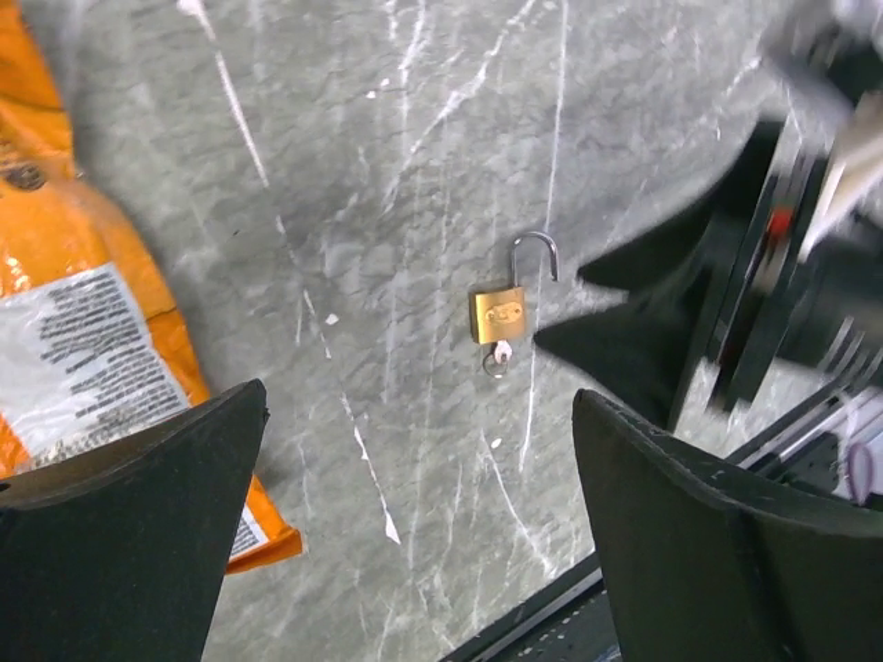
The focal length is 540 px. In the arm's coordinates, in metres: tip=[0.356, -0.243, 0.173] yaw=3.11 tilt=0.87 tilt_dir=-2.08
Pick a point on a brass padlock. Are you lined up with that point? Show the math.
Brass padlock: pixel (498, 311)
Where the gripper would land if it went straight down: (289, 332)
Error right in the picture: about 0.126 m
Error up in the picture: about 0.008 m
Picture right, in the arm's axes = (cos(yaw), sin(yaw)) = (cos(3.11), sin(3.11)) = (-1.000, 0.032)
Picture up, in the arm's axes = (-sin(yaw), cos(yaw)) = (-0.032, -1.000)
Move = error right * picture right + error up * picture up = 0.126 * (-1.000, 0.032) + 0.008 * (-0.032, -1.000) = (-0.126, -0.004) m
Target = tip + move = (0.356, -0.243) + (-0.126, -0.004) = (0.230, -0.247) m
Length of the move = sqrt((-0.126)^2 + (-0.004)^2) = 0.126 m
Lined up (within 0.02 m)? 0.126 >= 0.02, so no
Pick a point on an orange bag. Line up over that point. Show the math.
Orange bag: pixel (100, 366)
Where the gripper would land if it went straight down: (289, 332)
Error right in the picture: about -0.085 m
Error up in the picture: about -0.007 m
Picture right, in the arm's axes = (cos(yaw), sin(yaw)) = (cos(3.11), sin(3.11)) = (-1.000, 0.032)
Picture up, in the arm's axes = (-sin(yaw), cos(yaw)) = (-0.032, -1.000)
Move = error right * picture right + error up * picture up = -0.085 * (-1.000, 0.032) + (-0.007) * (-0.032, -1.000) = (0.085, 0.004) m
Target = tip + move = (0.356, -0.243) + (0.085, 0.004) = (0.441, -0.239) m
Length of the move = sqrt(0.085^2 + 0.004^2) = 0.085 m
Lined up before the move (within 0.02 m)? 0.085 >= 0.02, so no
